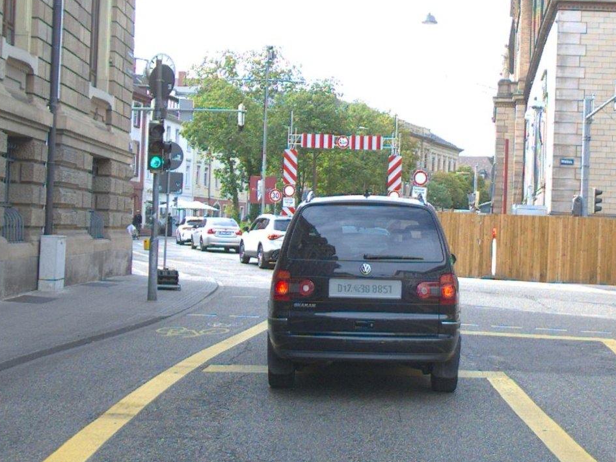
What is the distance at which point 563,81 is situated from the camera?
123 ft

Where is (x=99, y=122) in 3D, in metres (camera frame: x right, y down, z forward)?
(-4.78, -2.37, 24.48)

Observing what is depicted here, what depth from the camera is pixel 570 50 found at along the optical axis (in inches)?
1478

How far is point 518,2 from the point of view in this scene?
78.3 metres

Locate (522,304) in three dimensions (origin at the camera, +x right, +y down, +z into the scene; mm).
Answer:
(4574, 1489, 22174)

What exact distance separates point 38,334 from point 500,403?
637cm

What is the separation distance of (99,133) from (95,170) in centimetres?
217

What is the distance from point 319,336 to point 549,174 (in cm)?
3243

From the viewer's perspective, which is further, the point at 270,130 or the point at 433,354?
the point at 270,130

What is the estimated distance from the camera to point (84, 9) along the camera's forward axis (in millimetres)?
22302

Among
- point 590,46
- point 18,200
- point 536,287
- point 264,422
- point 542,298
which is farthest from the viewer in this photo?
point 590,46

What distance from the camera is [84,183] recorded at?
22.5 metres

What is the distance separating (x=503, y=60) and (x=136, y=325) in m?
56.4

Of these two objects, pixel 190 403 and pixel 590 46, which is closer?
pixel 190 403

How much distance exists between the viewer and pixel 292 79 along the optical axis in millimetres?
71127

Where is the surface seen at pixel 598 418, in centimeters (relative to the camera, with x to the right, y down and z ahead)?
(238, 146, 849)

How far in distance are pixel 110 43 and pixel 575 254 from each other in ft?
51.4

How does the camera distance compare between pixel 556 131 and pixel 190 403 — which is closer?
pixel 190 403

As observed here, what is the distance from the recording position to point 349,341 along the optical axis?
866cm

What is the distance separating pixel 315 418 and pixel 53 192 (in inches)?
529

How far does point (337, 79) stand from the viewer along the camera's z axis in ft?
222

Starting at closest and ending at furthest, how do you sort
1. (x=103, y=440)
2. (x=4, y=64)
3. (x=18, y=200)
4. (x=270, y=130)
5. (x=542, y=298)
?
(x=103, y=440)
(x=4, y=64)
(x=18, y=200)
(x=542, y=298)
(x=270, y=130)

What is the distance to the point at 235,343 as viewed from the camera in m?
13.1
